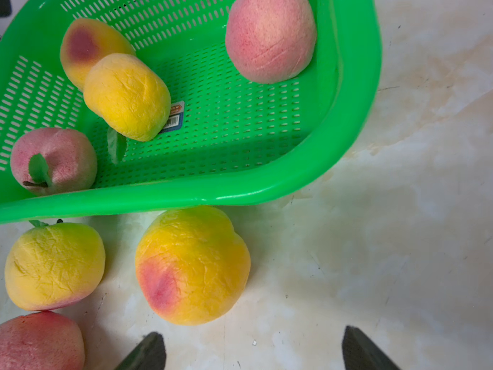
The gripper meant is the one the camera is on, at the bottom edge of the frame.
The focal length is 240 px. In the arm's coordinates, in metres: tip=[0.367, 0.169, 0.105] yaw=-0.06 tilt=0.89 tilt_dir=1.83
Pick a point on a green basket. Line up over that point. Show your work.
Green basket: pixel (140, 204)
Spot straight below the gripper: (299, 329)
Gap right in the image ~ -0.065 m
Gap up in the image ~ 0.062 m
Image right, in the arm's axes = (cos(yaw), sin(yaw)) = (cos(-0.06), sin(-0.06)) = (0.998, -0.060)
Image up, in the arm's axes = (-sin(yaw), cos(yaw)) = (0.060, 0.998)
Move = gap right * image right + gap up * image up = -0.065 * (0.998, -0.060) + 0.062 * (0.060, 0.998) = (-0.061, 0.066) m
Goal = tip + move = (0.367, 0.169) + (-0.061, 0.066) = (0.306, 0.235) m
Distance to move = sqrt((-0.061)**2 + 0.066**2) = 0.090 m
Lined up before moving (within 0.02 m)? 0.090 >= 0.02, so no
